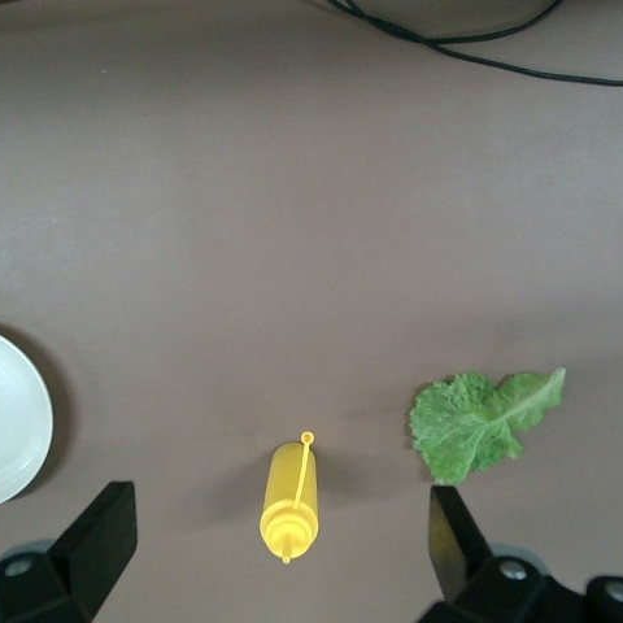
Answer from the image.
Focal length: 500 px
Vertically, in the gripper's view, how far is the yellow squeeze bottle from the jaws' center line in cm?
Down: 13.6 cm.
How far am I from the leaf, measured at the fingertips in cm?
40.5 cm.
After going 33 cm forward, am I still short of the yellow squeeze bottle?
No.
